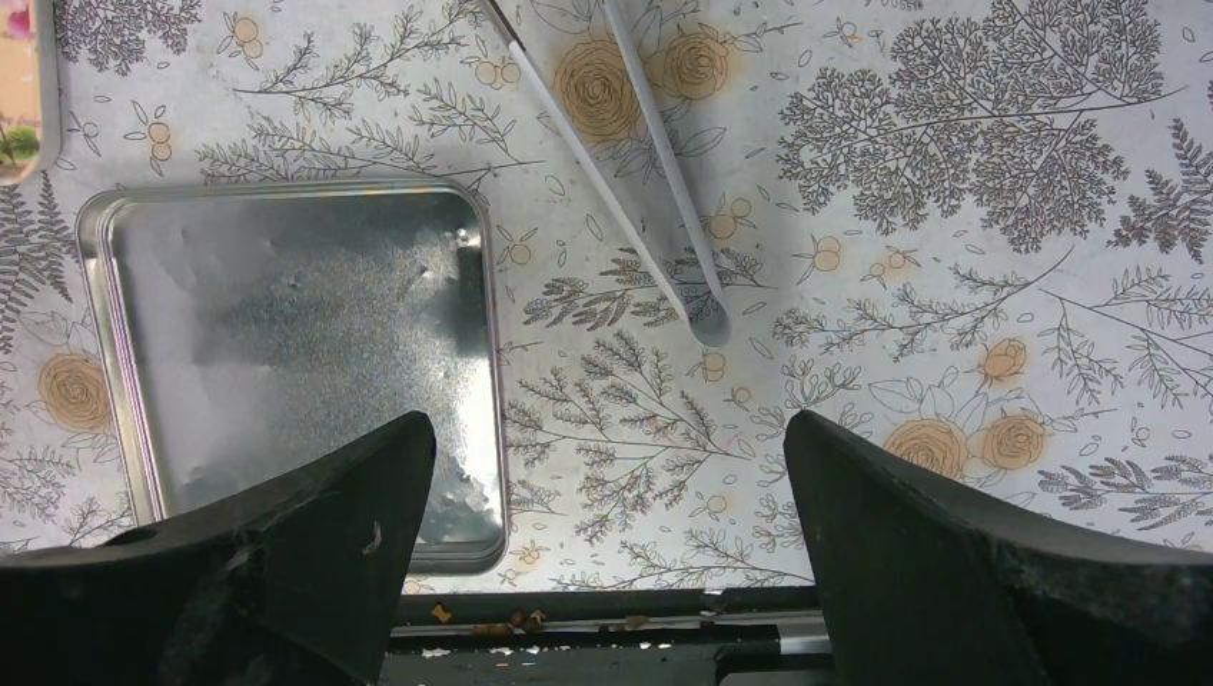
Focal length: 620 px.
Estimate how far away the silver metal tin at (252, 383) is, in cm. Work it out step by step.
True span ~ 19.2 cm
Edges: (110, 390), (495, 372)
Span in the image = sqrt((495 - 110)**2 + (390 - 372)**2) = 385 px
Depth = focal length * true span / span in the image = 620 * 19.2 / 385 = 30.9 cm
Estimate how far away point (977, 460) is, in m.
0.285
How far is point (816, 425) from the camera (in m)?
0.129
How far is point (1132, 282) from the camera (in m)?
0.265
